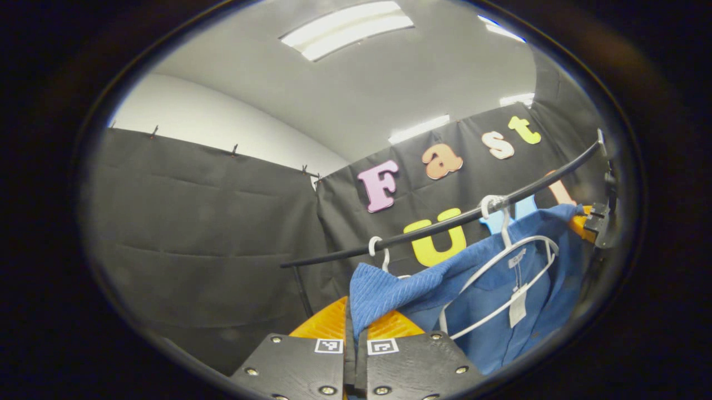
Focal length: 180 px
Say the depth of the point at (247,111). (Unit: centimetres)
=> about 161 centimetres
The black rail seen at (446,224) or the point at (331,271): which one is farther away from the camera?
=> the point at (331,271)
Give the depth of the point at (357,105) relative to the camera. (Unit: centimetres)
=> about 212 centimetres
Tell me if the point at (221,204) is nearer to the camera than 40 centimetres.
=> no
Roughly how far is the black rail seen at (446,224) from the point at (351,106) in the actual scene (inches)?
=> about 96 inches
